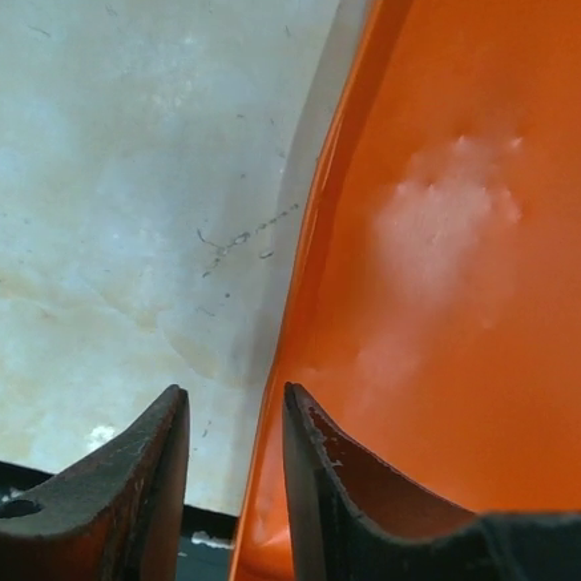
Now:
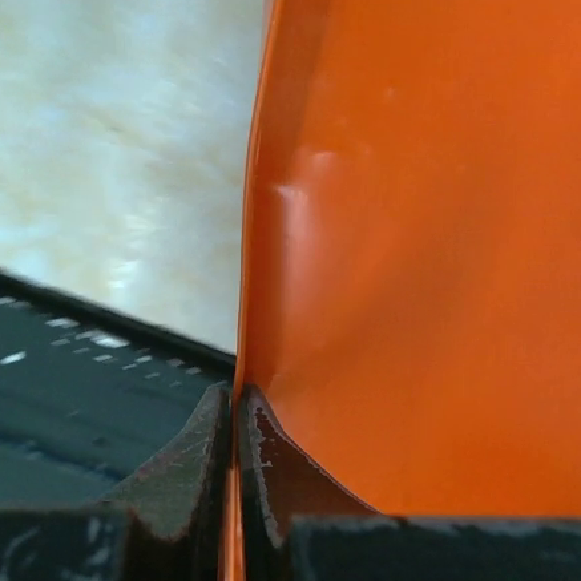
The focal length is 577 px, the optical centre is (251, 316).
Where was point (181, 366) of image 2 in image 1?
hidden
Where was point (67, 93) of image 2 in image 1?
out of view
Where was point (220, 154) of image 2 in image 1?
[121, 296]
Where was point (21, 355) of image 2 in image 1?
out of view
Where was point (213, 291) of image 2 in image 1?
hidden
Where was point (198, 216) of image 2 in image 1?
[109, 363]
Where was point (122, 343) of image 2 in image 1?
hidden
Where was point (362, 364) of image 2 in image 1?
hidden
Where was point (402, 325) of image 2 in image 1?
hidden
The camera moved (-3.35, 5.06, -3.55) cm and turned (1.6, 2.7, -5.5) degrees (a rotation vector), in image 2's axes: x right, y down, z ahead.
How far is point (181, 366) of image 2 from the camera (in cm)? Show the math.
Same point in image 1: hidden, so can't triangulate
Estimated depth ≈ 23.0 cm
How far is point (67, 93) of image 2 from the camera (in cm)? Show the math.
Same point in image 1: out of view, so can't triangulate
Estimated depth ≈ 19.1 cm
